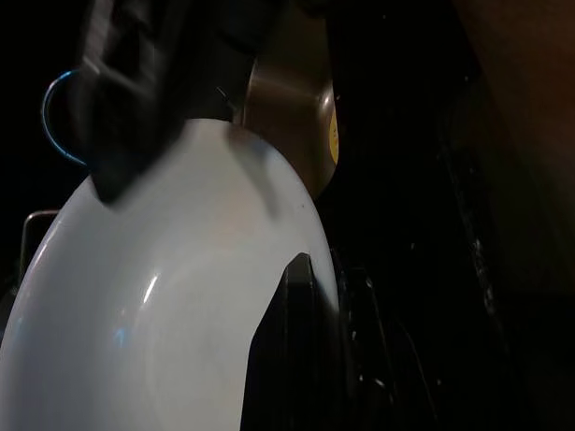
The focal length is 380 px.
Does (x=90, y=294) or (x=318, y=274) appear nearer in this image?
(x=318, y=274)

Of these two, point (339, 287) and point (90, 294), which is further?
point (90, 294)

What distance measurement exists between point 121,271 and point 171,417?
0.07 m

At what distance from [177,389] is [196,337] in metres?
0.02

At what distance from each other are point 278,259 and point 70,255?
100 millimetres

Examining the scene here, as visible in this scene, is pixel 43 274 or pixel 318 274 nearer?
pixel 318 274

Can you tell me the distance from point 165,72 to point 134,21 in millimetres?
12

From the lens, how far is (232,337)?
0.450 ft

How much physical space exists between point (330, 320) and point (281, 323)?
10 millimetres

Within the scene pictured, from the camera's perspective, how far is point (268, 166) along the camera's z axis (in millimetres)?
109

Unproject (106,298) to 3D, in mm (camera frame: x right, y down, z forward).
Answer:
(-81, 37, 170)

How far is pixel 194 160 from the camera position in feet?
0.45

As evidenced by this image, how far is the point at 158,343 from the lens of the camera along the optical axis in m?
0.16

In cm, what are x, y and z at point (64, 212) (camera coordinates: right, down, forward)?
(-9.4, -0.1, 16.0)

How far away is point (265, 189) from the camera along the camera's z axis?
11.9cm

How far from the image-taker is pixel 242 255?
13.9 cm

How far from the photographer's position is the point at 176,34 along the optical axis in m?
0.08

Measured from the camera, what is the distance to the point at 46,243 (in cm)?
16.1

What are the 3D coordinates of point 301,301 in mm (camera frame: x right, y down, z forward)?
(3, 18, 79)

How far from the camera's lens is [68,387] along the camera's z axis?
0.522ft
